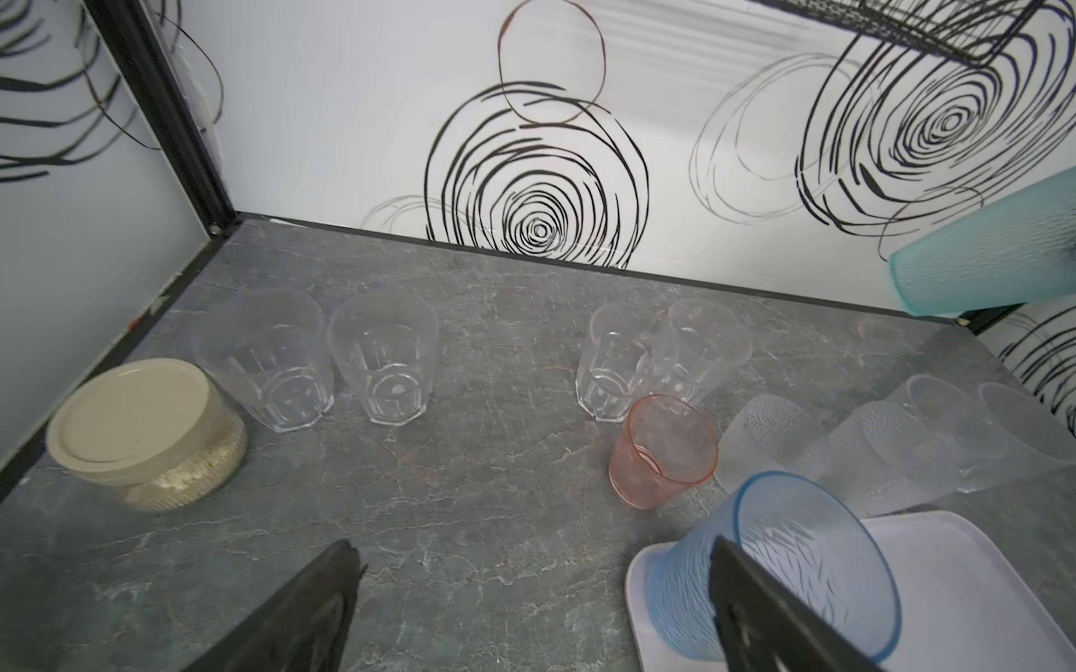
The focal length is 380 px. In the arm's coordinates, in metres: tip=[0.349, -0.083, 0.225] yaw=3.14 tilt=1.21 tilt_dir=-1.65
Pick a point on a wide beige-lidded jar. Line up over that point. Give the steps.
Wide beige-lidded jar: pixel (147, 435)
Spot straight below the gripper: (472, 652)
Offset right in the image ≈ -0.218 m
Offset up in the image ≈ 0.097 m
Image right, in the arm's axes = (cos(yaw), sin(yaw)) = (cos(3.14), sin(3.14)) = (-1.000, 0.002)
Image up, in the arm's axes = (-sin(yaw), cos(yaw)) = (-0.002, -1.000)
Move = offset right × image right + offset up × image up = -0.218 × (-1.000, 0.002) + 0.097 × (-0.002, -1.000) = (0.218, -0.097) m
Goal = tip + move = (0.349, -0.083) + (0.218, -0.097) = (0.567, -0.180) m
Length of the move = √(0.218² + (-0.097)²) = 0.239 m
Lined up before moving (within 0.02 m)? 0.239 ≥ 0.02, so no
